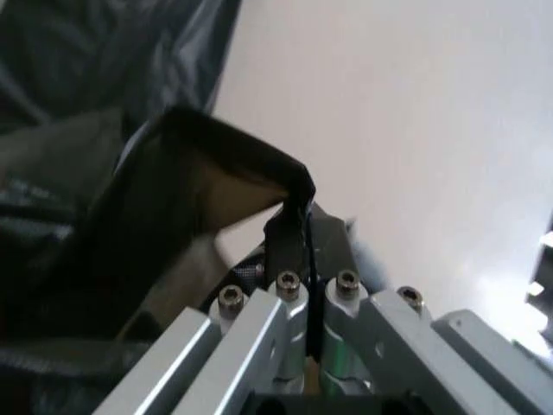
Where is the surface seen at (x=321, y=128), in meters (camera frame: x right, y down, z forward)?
(0.075, -0.099, 0.456)

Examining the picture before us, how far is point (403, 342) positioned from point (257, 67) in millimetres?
412

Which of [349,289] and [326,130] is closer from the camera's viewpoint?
[349,289]

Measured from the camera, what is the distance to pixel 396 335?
6.7 cm

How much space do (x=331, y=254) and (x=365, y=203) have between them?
365 millimetres

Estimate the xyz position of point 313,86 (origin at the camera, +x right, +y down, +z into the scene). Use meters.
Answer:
(0.061, -0.152, 0.459)

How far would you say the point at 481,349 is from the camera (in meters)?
0.07

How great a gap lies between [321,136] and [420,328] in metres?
0.41

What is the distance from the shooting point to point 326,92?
0.45m

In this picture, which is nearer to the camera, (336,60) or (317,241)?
(317,241)

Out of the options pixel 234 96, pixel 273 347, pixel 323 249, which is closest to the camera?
pixel 273 347

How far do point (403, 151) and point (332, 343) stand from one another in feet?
1.38

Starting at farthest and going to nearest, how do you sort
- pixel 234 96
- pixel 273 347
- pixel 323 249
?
pixel 234 96 → pixel 323 249 → pixel 273 347

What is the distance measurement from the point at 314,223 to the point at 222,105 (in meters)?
0.34

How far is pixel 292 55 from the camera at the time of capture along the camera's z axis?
17.79 inches

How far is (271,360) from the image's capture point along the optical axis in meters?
0.07

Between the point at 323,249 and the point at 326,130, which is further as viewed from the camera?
the point at 326,130

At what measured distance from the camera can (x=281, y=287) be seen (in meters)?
0.09

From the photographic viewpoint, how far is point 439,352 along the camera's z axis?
0.203 ft

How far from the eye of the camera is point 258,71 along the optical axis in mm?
431

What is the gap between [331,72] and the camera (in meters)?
0.44

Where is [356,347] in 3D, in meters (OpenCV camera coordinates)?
(0.025, 0.031, 0.085)

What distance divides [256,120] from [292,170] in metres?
0.35
